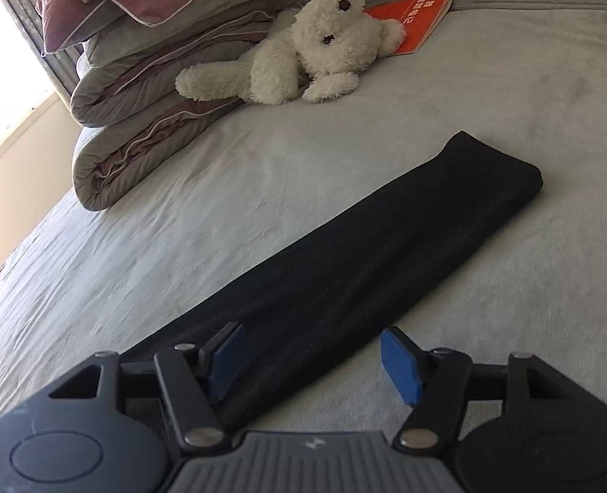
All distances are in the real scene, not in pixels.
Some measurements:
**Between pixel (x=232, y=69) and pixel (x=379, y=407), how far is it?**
51.6 cm

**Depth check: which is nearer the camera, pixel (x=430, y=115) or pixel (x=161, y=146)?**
pixel (x=430, y=115)

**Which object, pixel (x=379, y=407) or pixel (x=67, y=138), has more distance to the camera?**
pixel (x=67, y=138)

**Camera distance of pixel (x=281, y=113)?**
44.8 cm

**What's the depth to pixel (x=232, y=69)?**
50.8 cm

